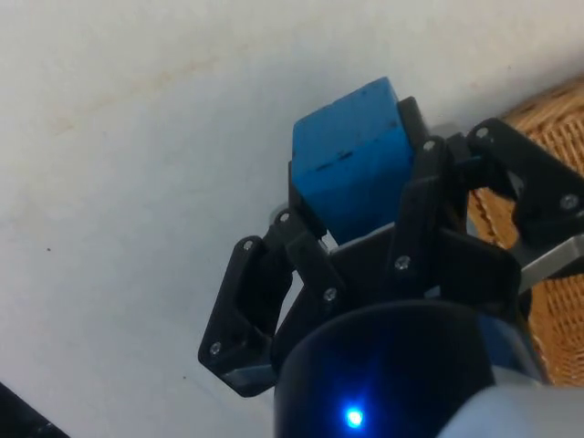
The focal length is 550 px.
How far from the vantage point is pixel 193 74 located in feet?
1.202

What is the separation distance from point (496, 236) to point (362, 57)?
0.142 metres

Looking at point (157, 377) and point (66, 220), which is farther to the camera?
point (157, 377)

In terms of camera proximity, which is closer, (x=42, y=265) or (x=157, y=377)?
(x=42, y=265)

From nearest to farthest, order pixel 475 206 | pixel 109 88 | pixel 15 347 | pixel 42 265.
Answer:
1. pixel 475 206
2. pixel 109 88
3. pixel 42 265
4. pixel 15 347

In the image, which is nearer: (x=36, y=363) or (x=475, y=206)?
(x=475, y=206)

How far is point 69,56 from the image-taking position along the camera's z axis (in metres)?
0.362

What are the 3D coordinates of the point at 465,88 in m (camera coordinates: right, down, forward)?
(0.113, -0.092, 0.367)

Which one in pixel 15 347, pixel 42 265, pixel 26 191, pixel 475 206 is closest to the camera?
pixel 475 206

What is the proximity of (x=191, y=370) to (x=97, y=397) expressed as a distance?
0.367ft

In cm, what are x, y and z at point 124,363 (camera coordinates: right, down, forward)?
(-16.4, 13.1, 54.2)

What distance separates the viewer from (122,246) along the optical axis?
455 mm

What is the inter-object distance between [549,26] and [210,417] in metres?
0.474

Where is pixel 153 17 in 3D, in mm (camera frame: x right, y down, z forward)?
(-87, -131, 346)

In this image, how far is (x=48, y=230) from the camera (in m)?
0.447

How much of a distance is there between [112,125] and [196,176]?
0.222ft

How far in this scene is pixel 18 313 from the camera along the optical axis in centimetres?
50.5

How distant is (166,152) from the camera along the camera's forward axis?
1.318ft

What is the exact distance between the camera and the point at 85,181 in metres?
0.419

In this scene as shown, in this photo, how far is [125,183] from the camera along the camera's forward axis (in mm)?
419

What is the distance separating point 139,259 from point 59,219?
68mm

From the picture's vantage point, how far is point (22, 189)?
0.425 meters

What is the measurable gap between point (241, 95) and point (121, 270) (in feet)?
0.632
